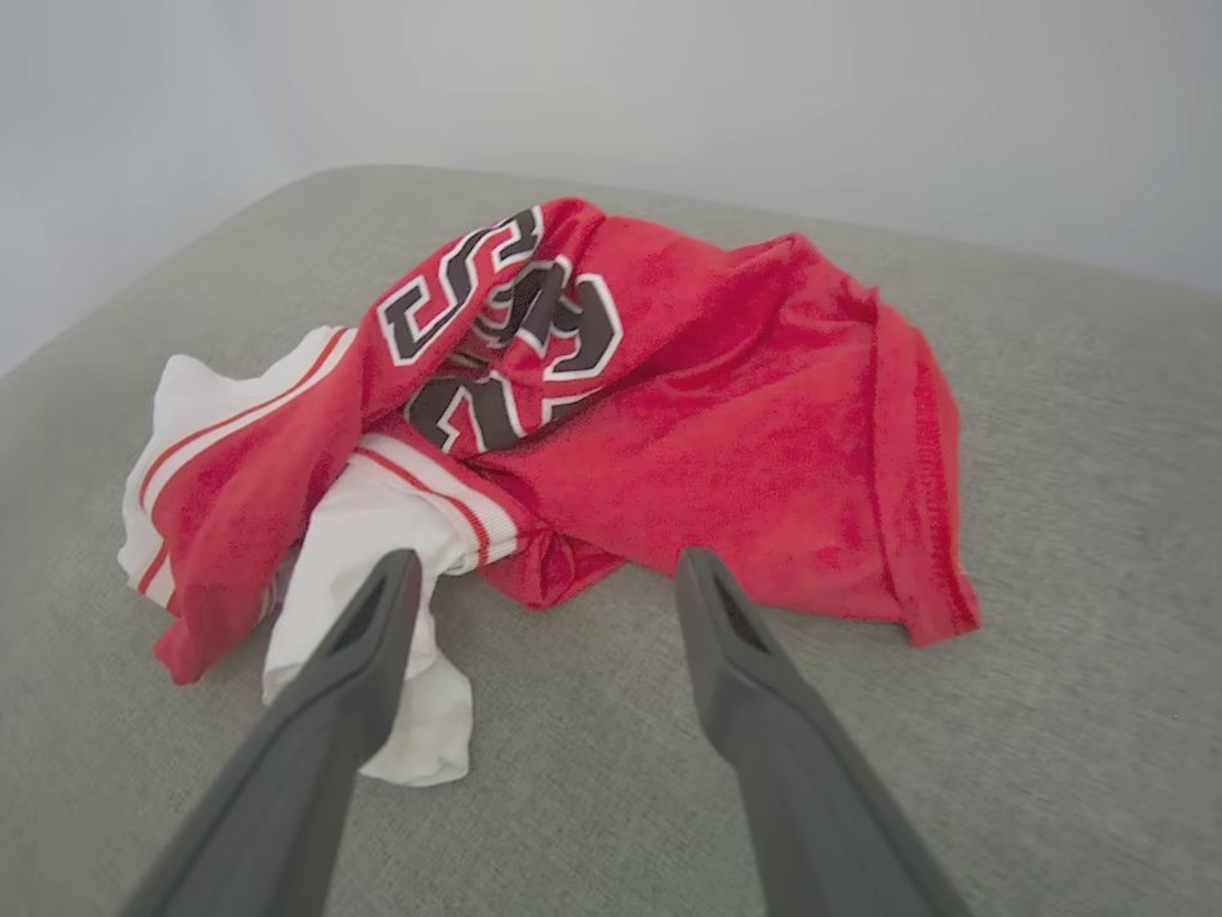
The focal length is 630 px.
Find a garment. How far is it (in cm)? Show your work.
Position in the image: (666, 392)
Edges: (145, 452), (955, 410)
Span in pixels = sqrt((955 - 145)**2 + (452 - 410)**2) = 811 px
Physical span ~ 26.1 cm
Depth = focal length * physical span / span in pixels = 630 * 26.1 / 811 = 20.3 cm
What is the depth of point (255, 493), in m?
0.20
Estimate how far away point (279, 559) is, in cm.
20.7
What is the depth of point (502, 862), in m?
0.17
